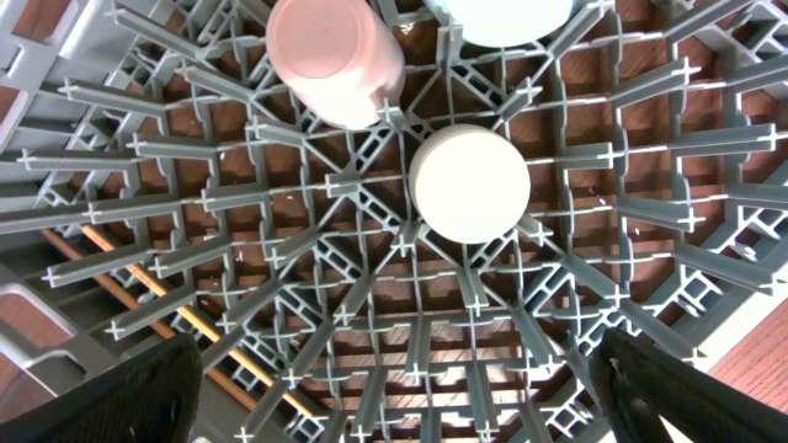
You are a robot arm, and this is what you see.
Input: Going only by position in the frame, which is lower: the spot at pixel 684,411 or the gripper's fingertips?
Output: the spot at pixel 684,411
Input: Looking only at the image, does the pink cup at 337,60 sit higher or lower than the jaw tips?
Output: higher
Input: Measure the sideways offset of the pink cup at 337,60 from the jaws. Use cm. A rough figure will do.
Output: left: 3 cm
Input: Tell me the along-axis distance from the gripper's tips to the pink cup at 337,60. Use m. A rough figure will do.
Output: ~0.14 m
